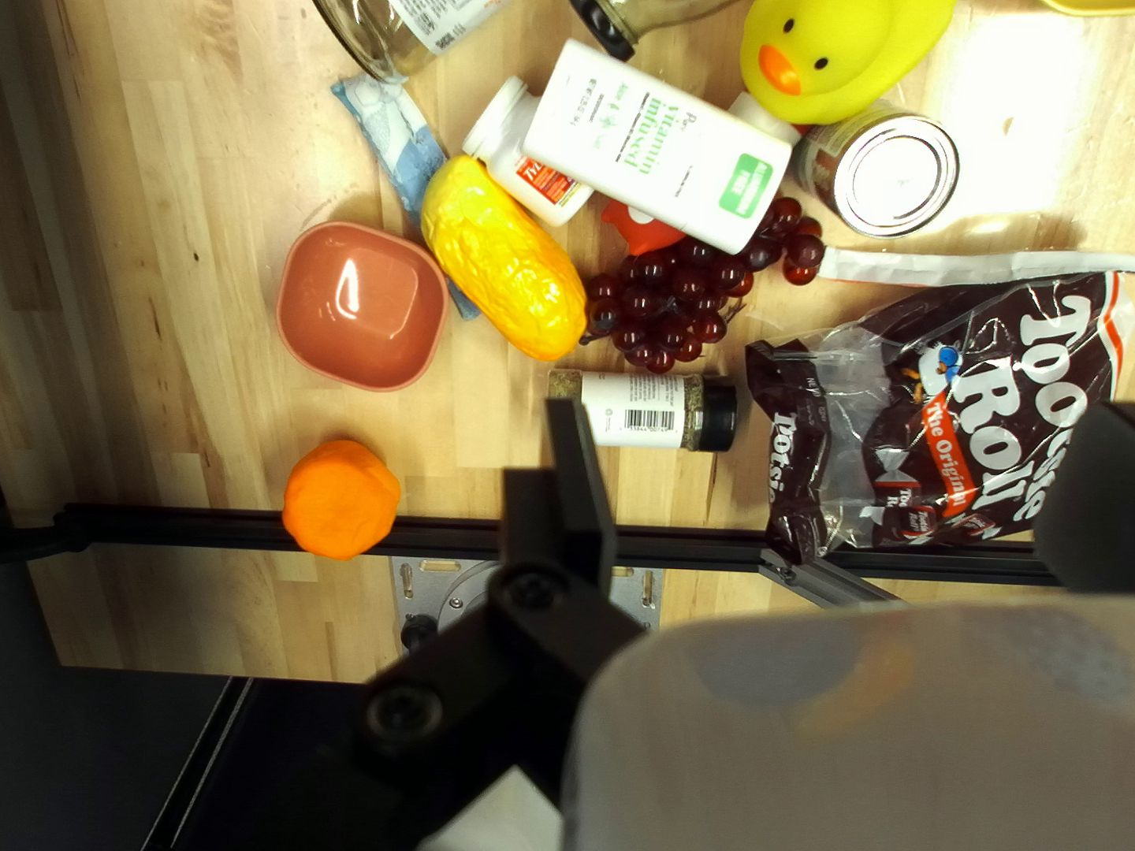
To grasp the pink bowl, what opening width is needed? about 9.5 cm
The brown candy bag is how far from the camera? about 43.9 cm
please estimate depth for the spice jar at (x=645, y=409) about 46.8 cm
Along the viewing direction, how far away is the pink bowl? about 49.6 cm
